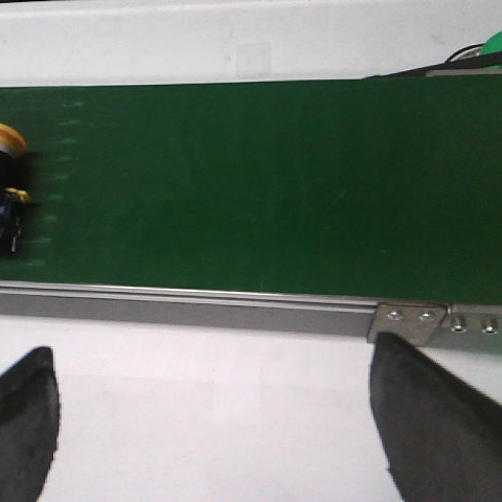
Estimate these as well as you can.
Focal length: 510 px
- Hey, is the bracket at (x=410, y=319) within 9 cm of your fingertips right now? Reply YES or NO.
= NO
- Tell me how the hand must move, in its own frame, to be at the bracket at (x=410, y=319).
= right: 10.3 cm, down: 6.2 cm and forward: 13.7 cm
